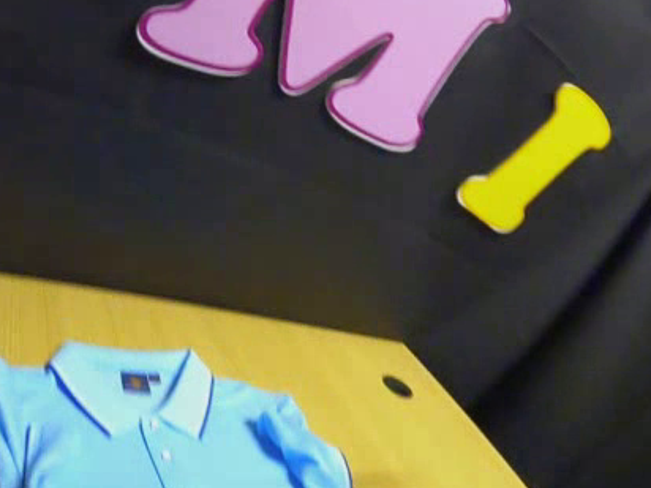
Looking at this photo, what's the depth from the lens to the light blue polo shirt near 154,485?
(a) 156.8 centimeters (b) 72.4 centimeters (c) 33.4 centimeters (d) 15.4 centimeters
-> (c)
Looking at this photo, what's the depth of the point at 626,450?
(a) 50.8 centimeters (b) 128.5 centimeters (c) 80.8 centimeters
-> (c)
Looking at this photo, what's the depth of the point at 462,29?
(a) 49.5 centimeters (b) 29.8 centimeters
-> (a)
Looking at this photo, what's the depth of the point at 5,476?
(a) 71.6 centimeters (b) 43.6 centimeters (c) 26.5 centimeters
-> (c)
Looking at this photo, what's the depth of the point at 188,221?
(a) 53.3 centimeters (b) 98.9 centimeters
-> (a)
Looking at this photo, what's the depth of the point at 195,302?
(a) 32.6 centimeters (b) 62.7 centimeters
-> (b)
